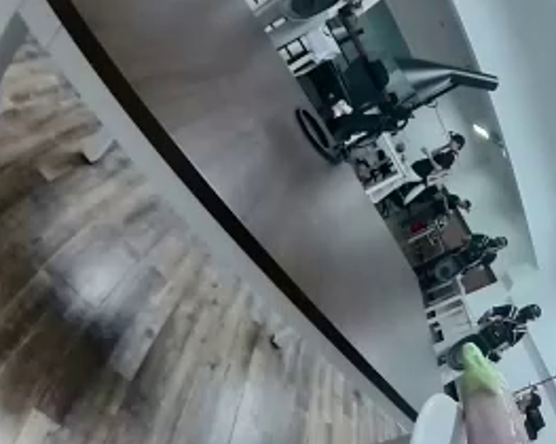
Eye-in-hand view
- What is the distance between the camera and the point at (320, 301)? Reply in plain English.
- That's 1.5 ft.
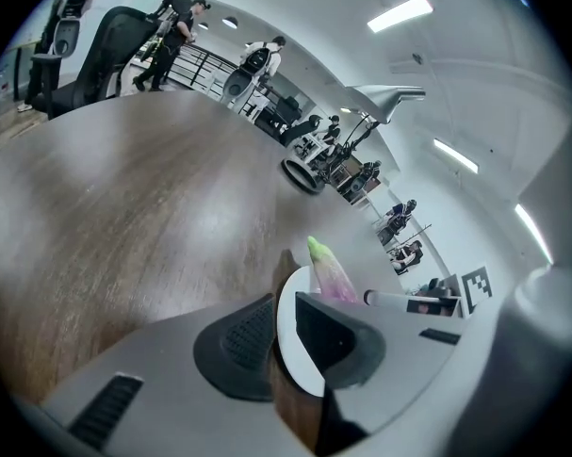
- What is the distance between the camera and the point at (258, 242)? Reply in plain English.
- That's 0.6 ft.
